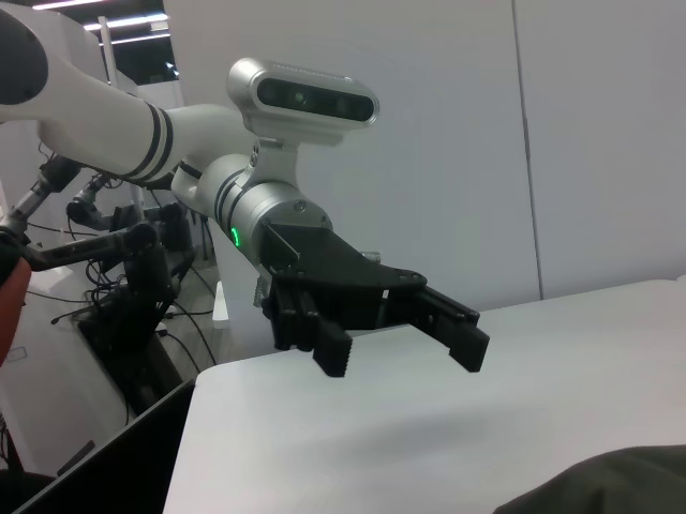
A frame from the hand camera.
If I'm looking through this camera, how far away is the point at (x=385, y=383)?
24.6 in
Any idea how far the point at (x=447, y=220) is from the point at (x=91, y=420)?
45.8 in
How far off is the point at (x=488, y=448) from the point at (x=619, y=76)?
20.4 in
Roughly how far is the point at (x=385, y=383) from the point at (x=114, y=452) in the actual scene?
10.1 in
